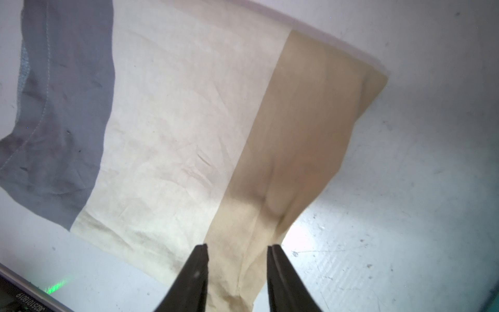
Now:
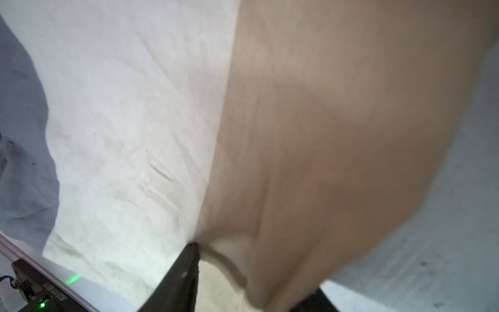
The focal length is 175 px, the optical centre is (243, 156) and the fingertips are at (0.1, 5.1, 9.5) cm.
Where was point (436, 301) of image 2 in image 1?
[368, 264]
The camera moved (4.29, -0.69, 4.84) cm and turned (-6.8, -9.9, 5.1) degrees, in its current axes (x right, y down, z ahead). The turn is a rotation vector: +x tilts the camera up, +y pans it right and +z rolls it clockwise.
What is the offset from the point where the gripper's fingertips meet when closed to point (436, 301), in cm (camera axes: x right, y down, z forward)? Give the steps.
In image 1: (368, 264)
Lens distortion: small
Corrected for the turn = (368, 264) rotated by (6.8, 9.9, -5.1) degrees = (419, 238)
Disparity in y = 238 − 301 = -63 px
Pixels from centre = 238 − 156 = 82 px
Depth = (focal length × move down − pixels from centre × move ahead) ÷ disparity = (175 × (-0.69) − 82 × 4.84) ÷ (-63) = (-120.75 − 396.88) ÷ (-63) = -517.63 ÷ (-63) = 8.2 cm
Right of the camera ≈ 9.1 cm
Down from the camera ≈ 6.4 cm
Offset = (right, down, depth) − fingertips = (9.1, 6.4, 8.2) − (0.1, 5.1, 9.5) = (9.0, 1.3, -1.3) cm
If I closed now, would that point be between the fingertips? no
